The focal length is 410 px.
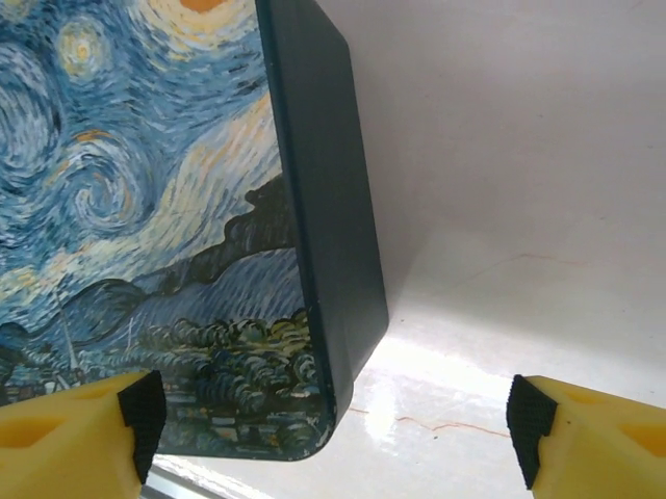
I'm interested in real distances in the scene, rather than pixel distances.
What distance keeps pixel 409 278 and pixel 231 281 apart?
7.9 cm

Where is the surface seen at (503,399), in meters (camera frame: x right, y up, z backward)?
(0.063, -0.055, -0.149)

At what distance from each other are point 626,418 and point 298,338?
0.064 m

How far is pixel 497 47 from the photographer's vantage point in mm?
136

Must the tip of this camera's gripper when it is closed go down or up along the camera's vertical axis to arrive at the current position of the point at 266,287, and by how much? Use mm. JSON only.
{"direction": "up", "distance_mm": 25}

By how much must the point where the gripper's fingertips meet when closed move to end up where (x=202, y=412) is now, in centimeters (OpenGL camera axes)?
(-3.4, -0.8, -0.9)

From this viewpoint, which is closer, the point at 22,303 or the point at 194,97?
the point at 194,97

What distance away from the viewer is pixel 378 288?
0.150 meters

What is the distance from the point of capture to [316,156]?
104 millimetres

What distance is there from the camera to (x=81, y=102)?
0.101m

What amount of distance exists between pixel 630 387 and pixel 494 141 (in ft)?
0.309

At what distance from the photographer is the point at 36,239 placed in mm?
112

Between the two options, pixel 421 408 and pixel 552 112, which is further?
pixel 421 408

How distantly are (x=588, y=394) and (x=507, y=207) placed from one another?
75 mm

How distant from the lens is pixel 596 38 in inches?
5.01

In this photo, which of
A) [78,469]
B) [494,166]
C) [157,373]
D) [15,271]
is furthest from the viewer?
[494,166]

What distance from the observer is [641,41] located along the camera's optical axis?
0.406 feet

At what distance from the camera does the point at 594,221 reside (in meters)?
0.133

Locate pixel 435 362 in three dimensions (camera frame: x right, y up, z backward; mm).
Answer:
(40, -43, -156)

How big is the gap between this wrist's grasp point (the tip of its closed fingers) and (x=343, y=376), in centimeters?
0.8

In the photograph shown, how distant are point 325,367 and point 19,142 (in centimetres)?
10.0

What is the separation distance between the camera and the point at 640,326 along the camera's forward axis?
13.2 centimetres

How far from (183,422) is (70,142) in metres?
0.078

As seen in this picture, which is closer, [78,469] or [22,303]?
[78,469]

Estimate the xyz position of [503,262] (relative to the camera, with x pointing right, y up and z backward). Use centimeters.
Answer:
(6.1, -0.5, -14.4)

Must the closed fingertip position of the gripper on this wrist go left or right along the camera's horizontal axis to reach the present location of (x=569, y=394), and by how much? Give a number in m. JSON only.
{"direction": "right", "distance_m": 0.046}

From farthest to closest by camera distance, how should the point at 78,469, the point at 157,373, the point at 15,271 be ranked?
the point at 15,271 > the point at 157,373 > the point at 78,469
